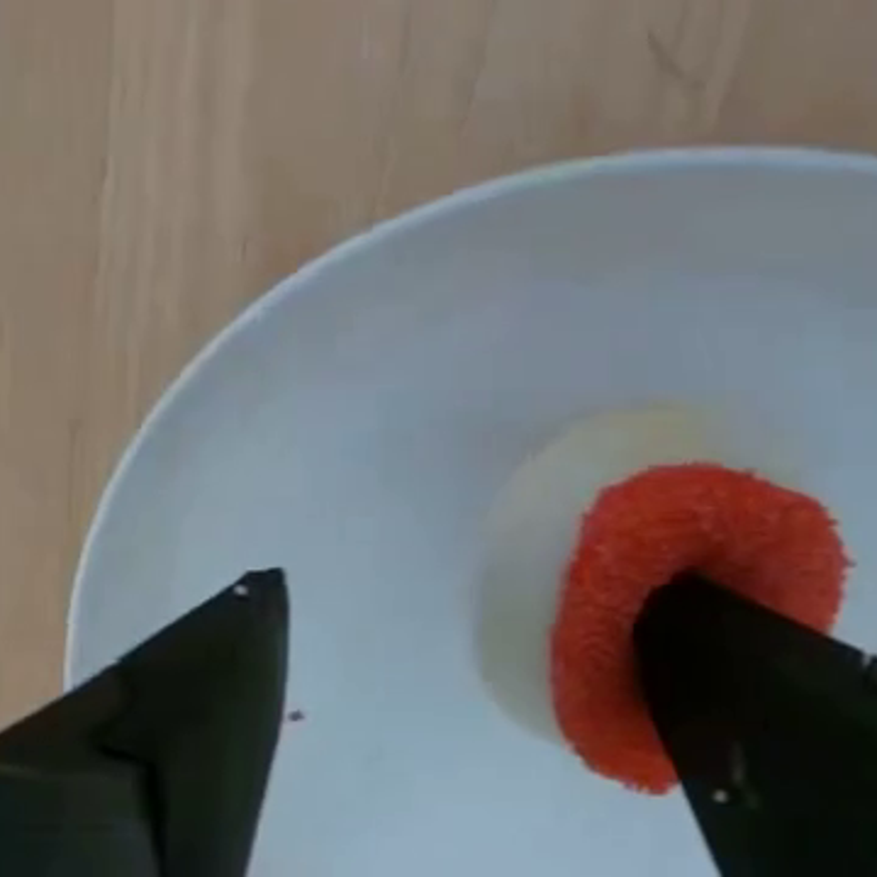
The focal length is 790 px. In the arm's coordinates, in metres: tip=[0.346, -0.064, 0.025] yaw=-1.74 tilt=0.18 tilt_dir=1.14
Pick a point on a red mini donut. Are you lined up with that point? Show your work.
Red mini donut: at (627, 566)
Going straight down, the gripper lands at: (466, 519)
Offset right in the picture ≈ 0.022 m
Offset up in the picture ≈ 0.007 m (measured in the arm's xy plane; from this camera angle, the point appears below the landing spot)
Picture right, in the arm's axes = (cos(yaw), sin(yaw)) = (cos(-1.74), sin(-1.74)) = (-0.168, -0.986)
Picture up, in the arm's axes = (-sin(yaw), cos(yaw)) = (0.986, -0.168)
Move = offset right × picture right + offset up × picture up = 0.022 × (-0.168, -0.986) + 0.007 × (0.986, -0.168) = (0.003, -0.023) m
New position = tip + move = (0.346, -0.064) + (0.003, -0.023) = (0.349, -0.087) m
Length of the move = √(0.003² + (-0.023)²) = 0.023 m
Lined up (within 0.02 m)? 0.023 ≥ 0.02, so no
